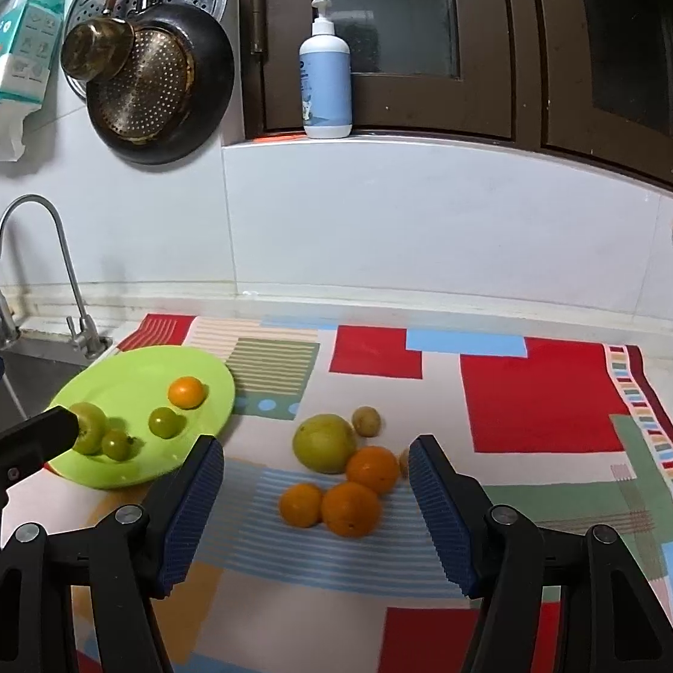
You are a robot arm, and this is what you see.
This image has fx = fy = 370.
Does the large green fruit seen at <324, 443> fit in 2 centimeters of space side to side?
no
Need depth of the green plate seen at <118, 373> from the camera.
That's 41 centimeters.
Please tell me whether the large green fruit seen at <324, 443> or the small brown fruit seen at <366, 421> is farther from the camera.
The small brown fruit is more distant.
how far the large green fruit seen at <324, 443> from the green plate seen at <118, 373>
It comes to 28 centimeters.
